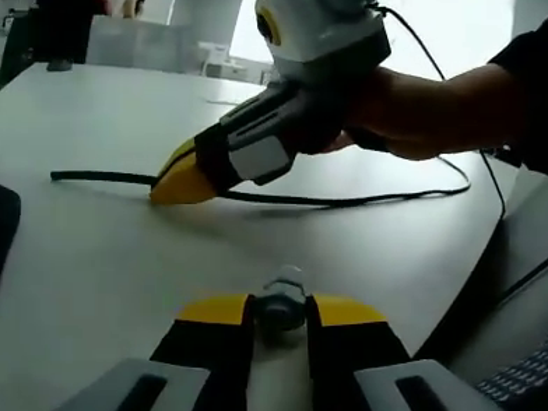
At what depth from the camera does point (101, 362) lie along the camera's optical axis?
0.296 ft

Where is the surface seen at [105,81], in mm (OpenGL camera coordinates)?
(-436, 300, -619)

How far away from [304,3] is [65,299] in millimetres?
194

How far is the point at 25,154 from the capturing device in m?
0.204

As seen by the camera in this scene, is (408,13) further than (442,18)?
Yes

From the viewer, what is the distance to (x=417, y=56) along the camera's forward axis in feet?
7.593

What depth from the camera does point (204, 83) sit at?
959mm

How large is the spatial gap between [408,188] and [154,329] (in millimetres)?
383

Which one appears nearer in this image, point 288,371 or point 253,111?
point 288,371

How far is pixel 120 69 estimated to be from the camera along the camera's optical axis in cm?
91.1

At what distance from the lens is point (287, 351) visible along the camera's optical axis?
0.404 ft

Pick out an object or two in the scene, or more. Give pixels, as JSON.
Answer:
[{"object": "small grey cable gland", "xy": [281, 297]}]

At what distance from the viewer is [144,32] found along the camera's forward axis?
38.47 inches

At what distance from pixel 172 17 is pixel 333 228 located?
24.394ft

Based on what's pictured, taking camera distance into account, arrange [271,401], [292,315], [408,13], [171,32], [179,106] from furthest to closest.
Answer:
[408,13]
[171,32]
[179,106]
[292,315]
[271,401]

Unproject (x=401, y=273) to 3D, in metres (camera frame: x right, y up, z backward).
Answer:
(0.092, -0.052, -0.198)

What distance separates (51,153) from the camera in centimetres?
22.3

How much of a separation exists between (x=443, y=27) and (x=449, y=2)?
0.923ft
